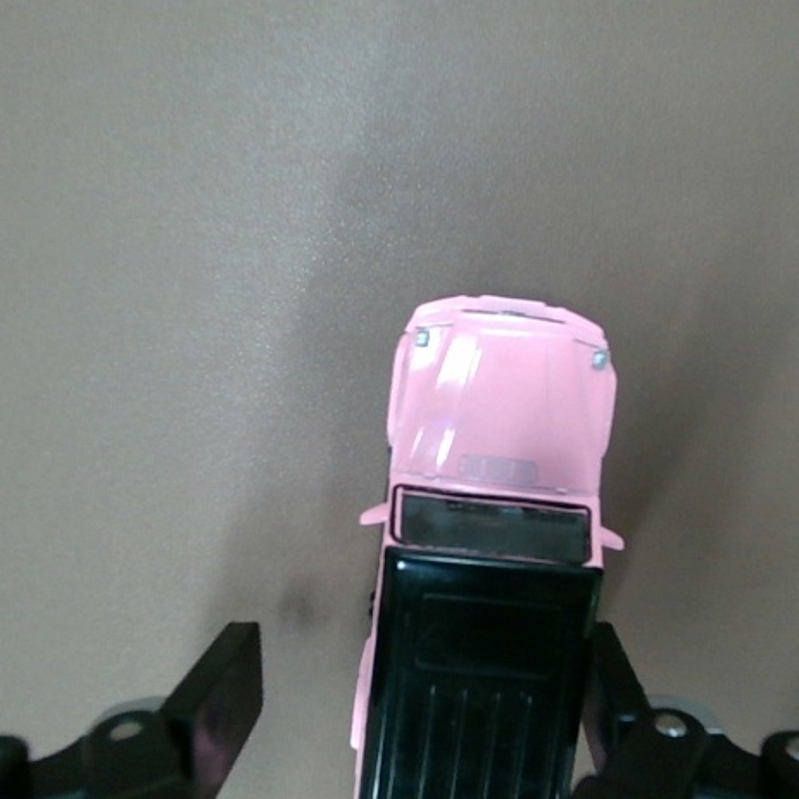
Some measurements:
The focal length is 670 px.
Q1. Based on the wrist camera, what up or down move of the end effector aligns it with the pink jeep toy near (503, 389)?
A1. Up: 6.5cm

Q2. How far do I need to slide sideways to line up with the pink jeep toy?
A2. Right: 1.9cm

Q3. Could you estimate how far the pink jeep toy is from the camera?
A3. 13.5cm

